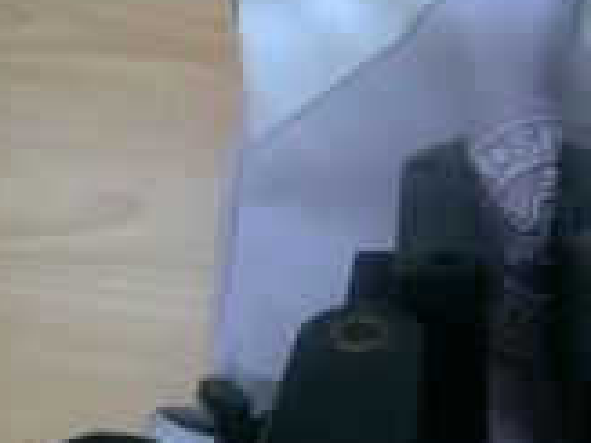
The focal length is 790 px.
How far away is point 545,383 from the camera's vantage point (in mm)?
94

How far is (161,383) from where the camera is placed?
203mm

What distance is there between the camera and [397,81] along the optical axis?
0.369 feet

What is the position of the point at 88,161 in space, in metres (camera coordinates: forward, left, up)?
(0.240, 0.058, 0.018)

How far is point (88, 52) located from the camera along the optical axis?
0.262 metres

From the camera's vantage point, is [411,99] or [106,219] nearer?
[411,99]

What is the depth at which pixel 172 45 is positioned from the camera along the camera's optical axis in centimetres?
25.5

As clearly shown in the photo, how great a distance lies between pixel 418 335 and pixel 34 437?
0.518 ft

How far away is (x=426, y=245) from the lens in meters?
0.081

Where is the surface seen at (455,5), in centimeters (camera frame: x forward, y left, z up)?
(10.2, -2.1, 2.9)

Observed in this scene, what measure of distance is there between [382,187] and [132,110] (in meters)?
0.142

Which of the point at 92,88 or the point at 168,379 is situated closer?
the point at 168,379

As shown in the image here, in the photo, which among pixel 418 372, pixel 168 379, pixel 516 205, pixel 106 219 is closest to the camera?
pixel 418 372

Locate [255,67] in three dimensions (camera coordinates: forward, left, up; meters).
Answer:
(0.134, 0.006, 0.026)

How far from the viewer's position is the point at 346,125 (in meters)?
0.120

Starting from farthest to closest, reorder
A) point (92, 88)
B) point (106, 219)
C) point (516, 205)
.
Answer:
point (92, 88), point (106, 219), point (516, 205)

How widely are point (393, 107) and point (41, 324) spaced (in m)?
0.137

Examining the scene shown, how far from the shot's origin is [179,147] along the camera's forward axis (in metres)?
0.235

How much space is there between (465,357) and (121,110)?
0.620 feet

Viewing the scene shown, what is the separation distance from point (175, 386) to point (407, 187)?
12.2 centimetres

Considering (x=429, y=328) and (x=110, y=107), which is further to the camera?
(x=110, y=107)

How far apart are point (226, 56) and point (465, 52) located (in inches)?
5.99

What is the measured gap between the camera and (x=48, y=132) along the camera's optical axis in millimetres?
250
